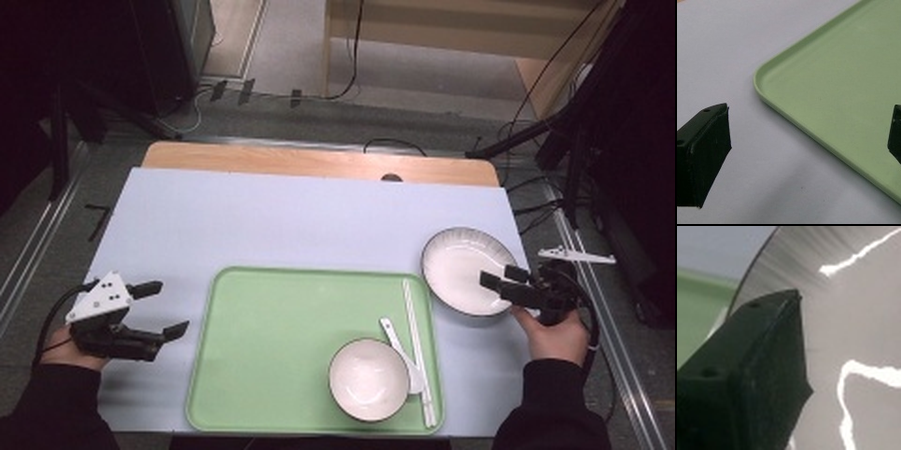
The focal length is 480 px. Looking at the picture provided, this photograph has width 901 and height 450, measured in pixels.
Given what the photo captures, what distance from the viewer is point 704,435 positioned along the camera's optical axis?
8.0cm

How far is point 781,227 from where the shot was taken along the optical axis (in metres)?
0.203

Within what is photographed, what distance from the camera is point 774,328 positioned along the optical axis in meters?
0.095

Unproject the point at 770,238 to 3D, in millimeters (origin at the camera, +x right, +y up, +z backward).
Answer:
(-6, 40, -202)

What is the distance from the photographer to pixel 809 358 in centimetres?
19.2

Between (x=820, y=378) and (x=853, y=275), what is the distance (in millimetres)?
48

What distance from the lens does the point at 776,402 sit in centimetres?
9.4

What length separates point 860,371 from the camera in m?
0.181

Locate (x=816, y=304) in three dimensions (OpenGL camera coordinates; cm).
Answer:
(1.2, 1.4, -20.2)

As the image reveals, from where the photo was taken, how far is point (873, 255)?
0.670ft

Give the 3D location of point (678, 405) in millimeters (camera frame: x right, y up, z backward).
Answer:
(-16, -10, -81)

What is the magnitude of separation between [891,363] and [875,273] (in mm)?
44

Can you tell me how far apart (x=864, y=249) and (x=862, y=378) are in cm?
6.0

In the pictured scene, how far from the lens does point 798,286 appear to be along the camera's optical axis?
0.204 metres

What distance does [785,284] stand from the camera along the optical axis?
20.3cm
